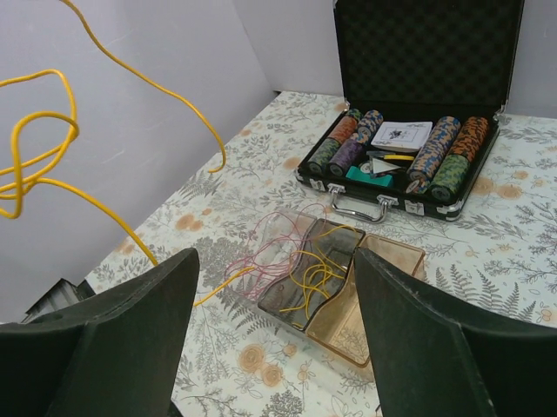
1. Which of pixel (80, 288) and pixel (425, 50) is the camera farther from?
pixel (80, 288)
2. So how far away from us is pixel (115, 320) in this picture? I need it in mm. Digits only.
75
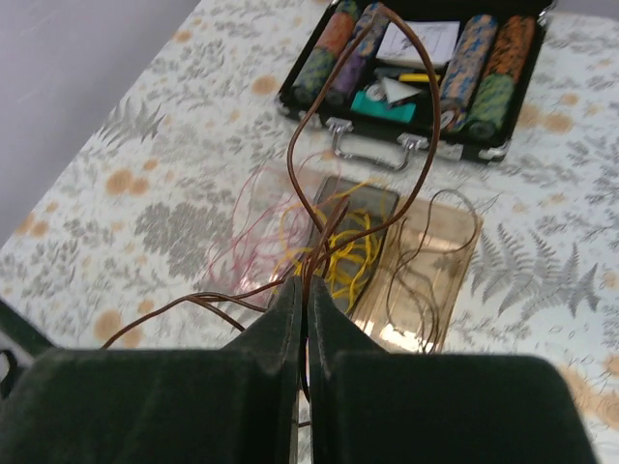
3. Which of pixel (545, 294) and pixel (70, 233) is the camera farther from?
pixel (70, 233)
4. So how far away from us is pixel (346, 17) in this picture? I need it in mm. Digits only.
533
